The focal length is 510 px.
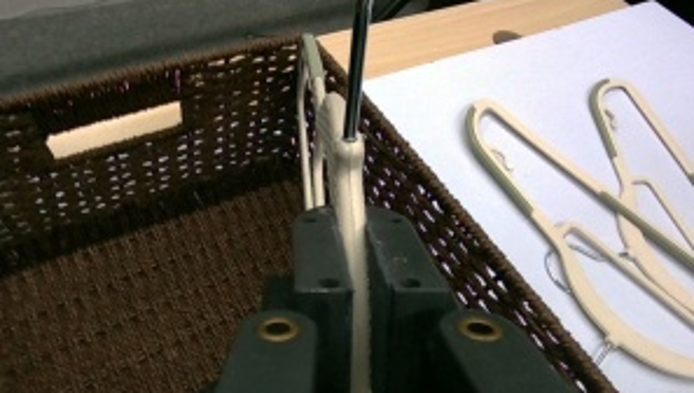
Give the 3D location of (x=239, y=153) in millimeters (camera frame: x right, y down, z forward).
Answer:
(-80, -32, 371)

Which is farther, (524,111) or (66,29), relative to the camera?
(66,29)

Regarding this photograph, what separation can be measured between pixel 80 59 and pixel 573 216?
1.390 meters

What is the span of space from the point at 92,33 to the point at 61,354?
4.716ft

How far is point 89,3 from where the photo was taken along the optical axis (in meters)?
1.537

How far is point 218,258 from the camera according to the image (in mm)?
341

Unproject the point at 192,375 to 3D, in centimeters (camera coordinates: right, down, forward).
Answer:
(-9.1, 10.5, 28.8)

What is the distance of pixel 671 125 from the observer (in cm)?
55.8

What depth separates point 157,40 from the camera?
149.8 centimetres

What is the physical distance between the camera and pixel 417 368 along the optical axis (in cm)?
7.9

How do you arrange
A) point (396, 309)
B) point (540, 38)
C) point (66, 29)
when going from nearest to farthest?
point (396, 309) < point (540, 38) < point (66, 29)

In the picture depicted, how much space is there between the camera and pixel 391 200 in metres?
0.302

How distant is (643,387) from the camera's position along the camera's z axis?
14.11 inches

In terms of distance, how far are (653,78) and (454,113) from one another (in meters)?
0.273

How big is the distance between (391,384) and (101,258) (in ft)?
0.953

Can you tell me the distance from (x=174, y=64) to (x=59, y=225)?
13.5cm

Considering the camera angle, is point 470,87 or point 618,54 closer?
point 470,87

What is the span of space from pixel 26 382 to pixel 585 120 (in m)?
0.526

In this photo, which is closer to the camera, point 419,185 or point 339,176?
point 339,176

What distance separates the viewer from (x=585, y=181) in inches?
18.50

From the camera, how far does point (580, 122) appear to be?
1.730 ft

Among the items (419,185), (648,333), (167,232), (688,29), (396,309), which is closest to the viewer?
(396,309)

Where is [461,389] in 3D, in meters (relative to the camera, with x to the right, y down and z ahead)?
(0.014, 0.024, 0.063)
